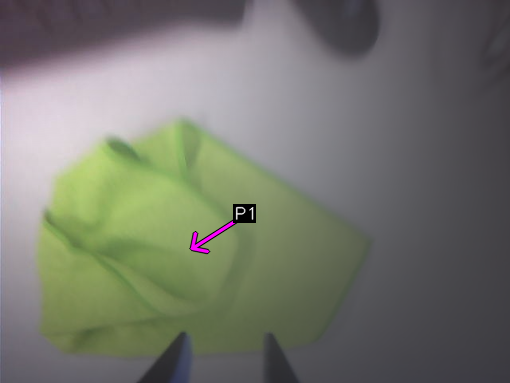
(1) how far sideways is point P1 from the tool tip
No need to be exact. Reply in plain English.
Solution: Estimate: 0.04 metres to the left.
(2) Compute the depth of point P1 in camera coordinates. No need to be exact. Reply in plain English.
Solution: I'd say 0.26 metres.
